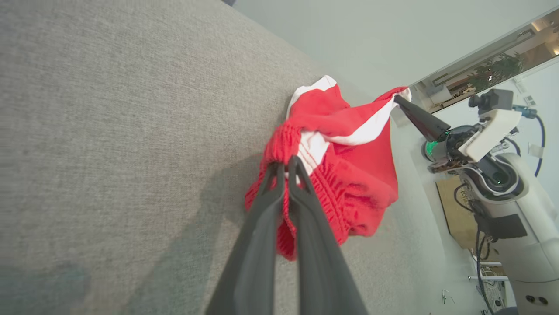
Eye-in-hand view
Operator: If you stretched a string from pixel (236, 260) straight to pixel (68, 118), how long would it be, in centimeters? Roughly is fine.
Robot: 12cm
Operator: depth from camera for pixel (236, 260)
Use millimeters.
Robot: 55mm
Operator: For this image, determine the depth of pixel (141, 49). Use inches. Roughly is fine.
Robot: 6in
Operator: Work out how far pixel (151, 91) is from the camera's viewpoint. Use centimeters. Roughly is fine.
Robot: 14cm
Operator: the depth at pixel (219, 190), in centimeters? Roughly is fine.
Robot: 15cm
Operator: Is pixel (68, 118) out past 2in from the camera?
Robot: yes
